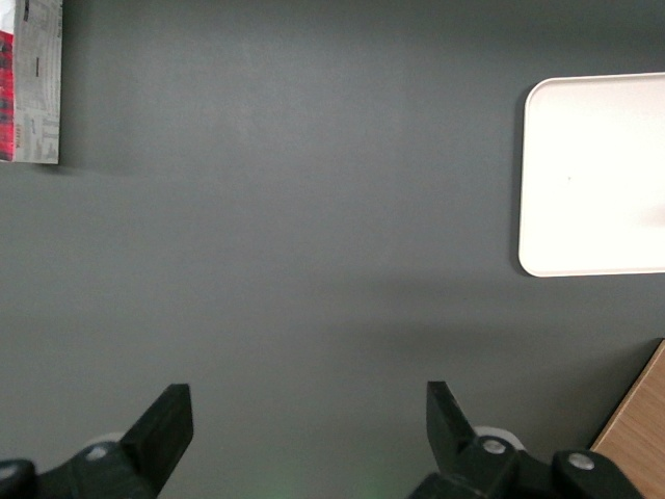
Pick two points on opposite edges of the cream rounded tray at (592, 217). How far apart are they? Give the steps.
Physical span ≈ 26.4 cm
Opposite edges: (592, 77), (592, 273)
Span in pixels = 273 − 77 = 196 px
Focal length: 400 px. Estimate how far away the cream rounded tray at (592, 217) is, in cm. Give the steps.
Depth = focal length × physical span ÷ span in pixels = 400 × 26.4 ÷ 196 = 53.9 cm
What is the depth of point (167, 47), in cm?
53.4
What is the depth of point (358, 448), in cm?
63.7
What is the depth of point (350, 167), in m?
0.556
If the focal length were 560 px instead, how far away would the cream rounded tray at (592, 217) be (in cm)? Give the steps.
Depth = focal length × physical span ÷ span in pixels = 560 × 26.4 ÷ 196 = 75.4 cm
